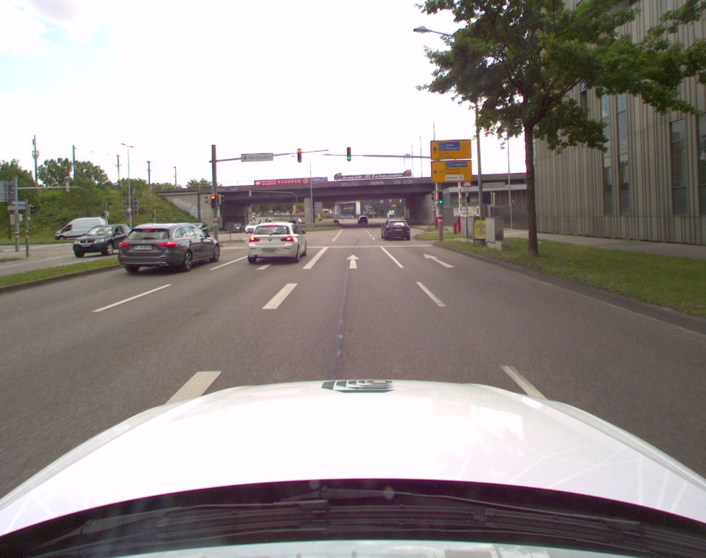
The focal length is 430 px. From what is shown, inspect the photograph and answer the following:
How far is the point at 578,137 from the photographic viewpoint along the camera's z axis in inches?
600

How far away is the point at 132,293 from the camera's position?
9.29 meters

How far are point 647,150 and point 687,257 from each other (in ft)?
27.8

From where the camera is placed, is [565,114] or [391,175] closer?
[565,114]

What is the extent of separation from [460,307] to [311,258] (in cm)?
978

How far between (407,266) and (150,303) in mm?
7742

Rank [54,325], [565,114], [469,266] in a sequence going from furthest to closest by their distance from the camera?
[565,114] > [469,266] > [54,325]

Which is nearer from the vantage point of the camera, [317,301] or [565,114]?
[317,301]

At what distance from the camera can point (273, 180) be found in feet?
220

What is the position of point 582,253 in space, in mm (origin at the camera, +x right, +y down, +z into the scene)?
(7744, -887, 14632)

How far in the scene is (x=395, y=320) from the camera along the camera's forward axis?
6625mm

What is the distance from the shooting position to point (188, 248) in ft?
42.4

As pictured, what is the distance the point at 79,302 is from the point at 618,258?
13694 mm

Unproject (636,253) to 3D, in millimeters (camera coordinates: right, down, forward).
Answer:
(9160, -869, 14038)

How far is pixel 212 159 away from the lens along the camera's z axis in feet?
85.1

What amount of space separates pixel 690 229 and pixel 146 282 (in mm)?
18828

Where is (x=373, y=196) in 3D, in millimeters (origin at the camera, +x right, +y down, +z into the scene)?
(3575, -14923, 76966)

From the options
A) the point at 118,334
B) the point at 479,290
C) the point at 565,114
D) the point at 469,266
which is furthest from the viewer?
the point at 565,114

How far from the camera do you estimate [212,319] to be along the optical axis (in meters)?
6.77

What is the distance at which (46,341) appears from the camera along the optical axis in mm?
5632

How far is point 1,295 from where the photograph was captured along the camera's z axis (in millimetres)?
9195

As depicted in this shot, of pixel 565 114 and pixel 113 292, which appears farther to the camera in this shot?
pixel 565 114

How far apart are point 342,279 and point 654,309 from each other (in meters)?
6.47
